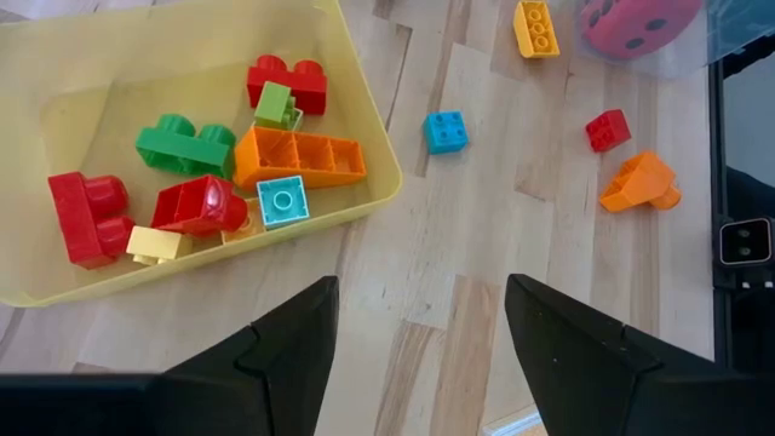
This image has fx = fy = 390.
Slicing the image top to bottom at a point between the small blue block @ 281,191 and the red block @ 90,199, would the small blue block @ 281,191 be in the right or left half? Return JSON.
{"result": "right"}

If a cloth is pulled across the picture starting from the right edge, which gets covered first: the small blue block @ 281,191 or the red block @ 90,199? Return JSON.
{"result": "the small blue block"}

